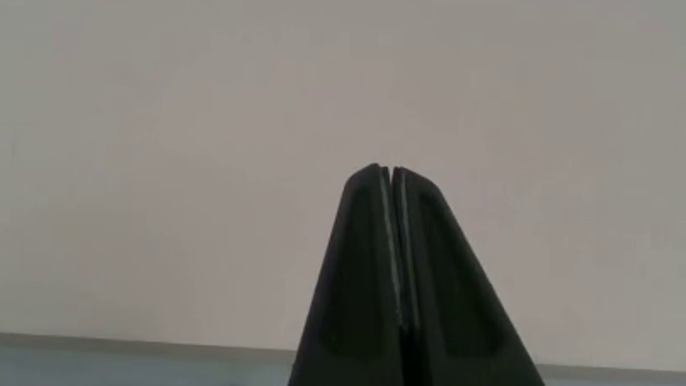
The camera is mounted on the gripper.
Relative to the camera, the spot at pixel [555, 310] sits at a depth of 28.9cm.
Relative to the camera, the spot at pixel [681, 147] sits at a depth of 36.4cm.
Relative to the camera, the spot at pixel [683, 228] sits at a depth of 32.4cm.
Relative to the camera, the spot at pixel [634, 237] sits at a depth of 31.9cm.
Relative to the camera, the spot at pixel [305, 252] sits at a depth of 30.4cm.
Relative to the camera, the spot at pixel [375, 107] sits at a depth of 37.3cm.
